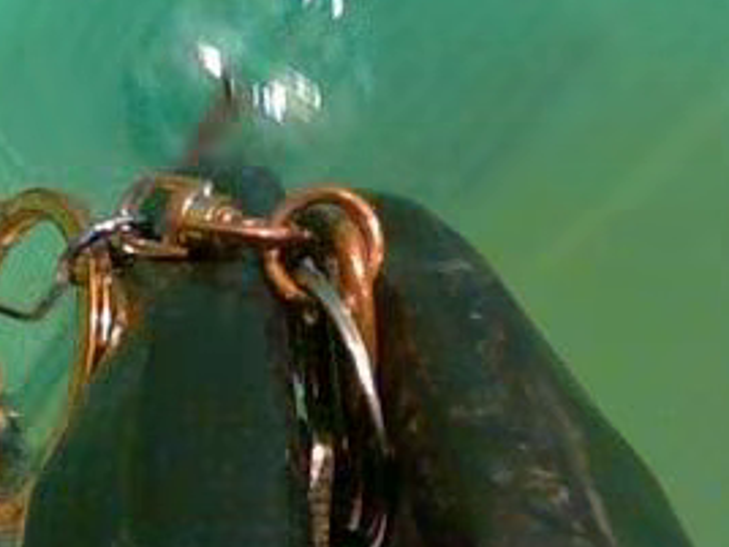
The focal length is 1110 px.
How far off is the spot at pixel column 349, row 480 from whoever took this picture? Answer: ~7.7cm
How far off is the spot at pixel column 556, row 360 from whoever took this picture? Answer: ~7.9cm
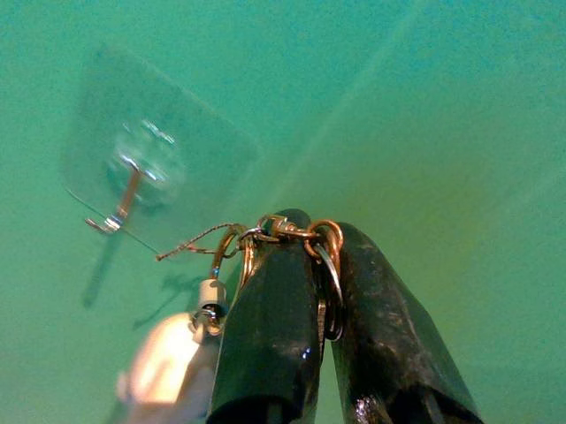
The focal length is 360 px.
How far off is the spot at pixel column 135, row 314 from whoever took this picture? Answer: ~15.1cm
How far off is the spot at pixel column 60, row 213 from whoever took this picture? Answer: ~14.9cm
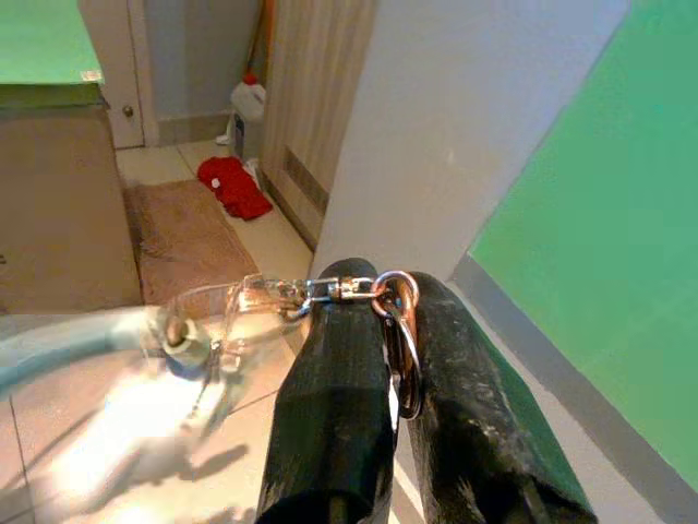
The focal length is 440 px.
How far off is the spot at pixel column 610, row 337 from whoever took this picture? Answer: ~35.6cm
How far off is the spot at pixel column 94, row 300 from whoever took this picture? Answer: ~88.2cm
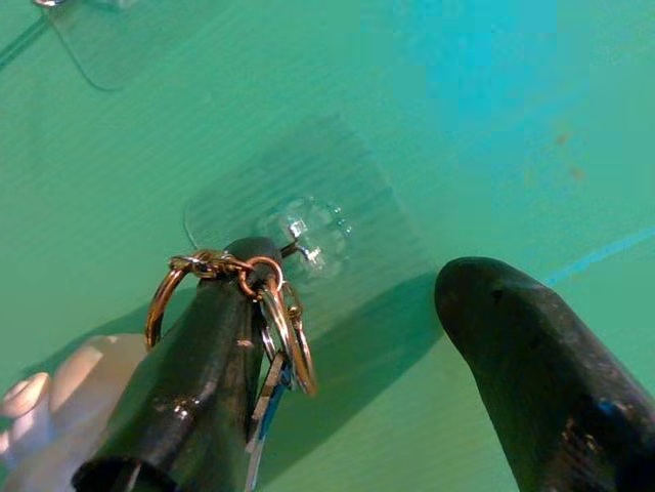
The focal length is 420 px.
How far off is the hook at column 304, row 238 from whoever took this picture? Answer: ~9.9cm
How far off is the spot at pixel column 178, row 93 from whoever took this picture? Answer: ~10.1cm
